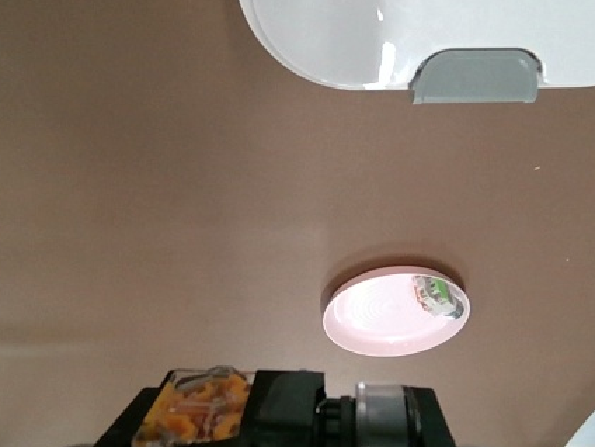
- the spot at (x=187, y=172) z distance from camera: 52 cm
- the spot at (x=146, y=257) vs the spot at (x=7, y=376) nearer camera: The spot at (x=146, y=257)
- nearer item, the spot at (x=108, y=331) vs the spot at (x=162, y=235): The spot at (x=162, y=235)
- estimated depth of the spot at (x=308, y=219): 57 cm
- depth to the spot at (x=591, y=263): 63 cm
